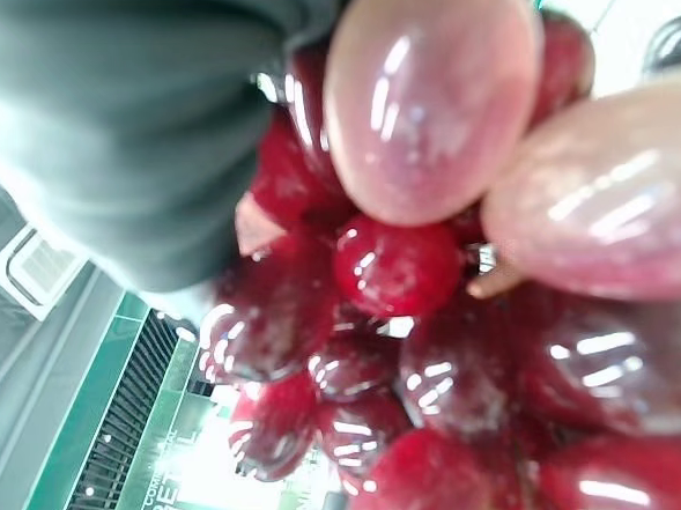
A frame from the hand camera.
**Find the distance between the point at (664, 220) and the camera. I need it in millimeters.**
about 73 mm

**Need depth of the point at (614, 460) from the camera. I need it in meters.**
about 0.091 m

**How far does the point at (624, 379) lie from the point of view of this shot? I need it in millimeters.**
about 83 mm

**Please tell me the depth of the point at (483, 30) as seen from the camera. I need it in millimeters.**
about 83 mm

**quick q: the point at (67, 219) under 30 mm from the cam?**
no

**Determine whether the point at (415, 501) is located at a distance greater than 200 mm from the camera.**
no

